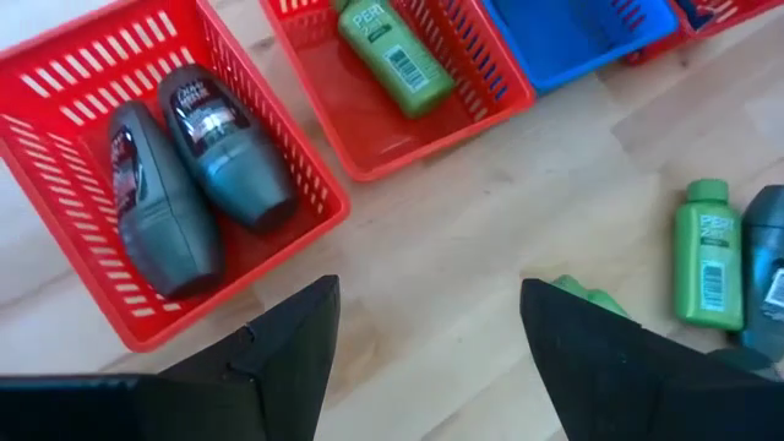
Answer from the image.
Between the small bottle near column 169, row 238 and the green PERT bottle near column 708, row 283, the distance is 30.9 cm.
